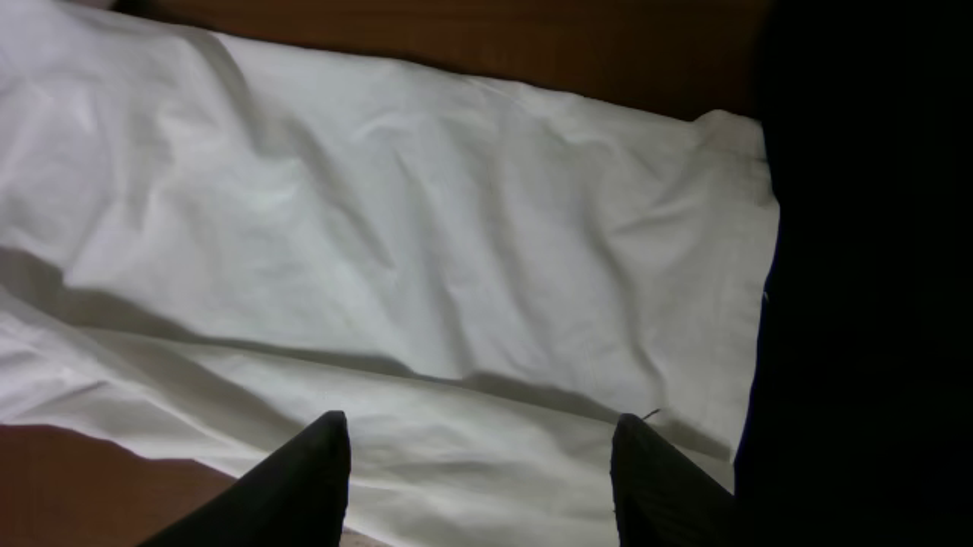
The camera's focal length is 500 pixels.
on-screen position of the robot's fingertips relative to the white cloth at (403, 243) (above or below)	below
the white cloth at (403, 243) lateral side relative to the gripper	left
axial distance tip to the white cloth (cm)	19.3
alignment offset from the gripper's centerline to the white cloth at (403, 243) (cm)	left 4.6, down 3.2
